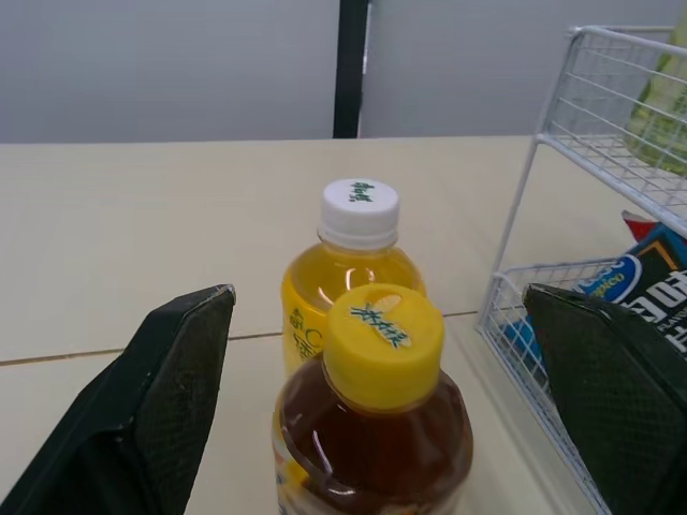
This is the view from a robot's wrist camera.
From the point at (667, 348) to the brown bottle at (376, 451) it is 6.3 cm.
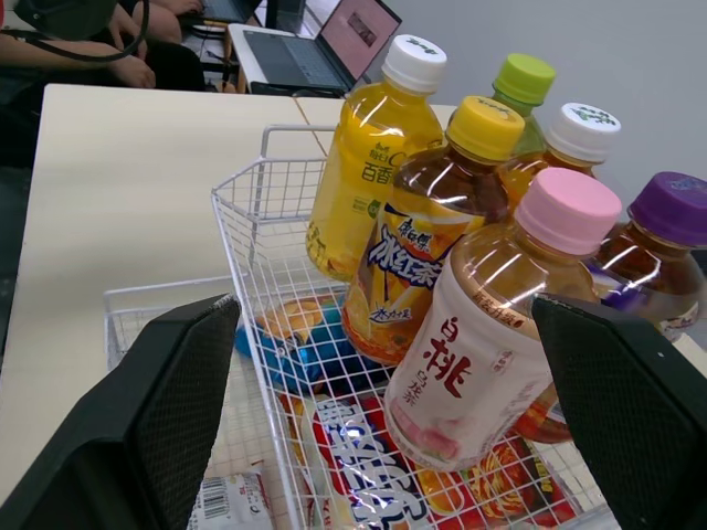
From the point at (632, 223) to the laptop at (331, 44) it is 138.0 cm.
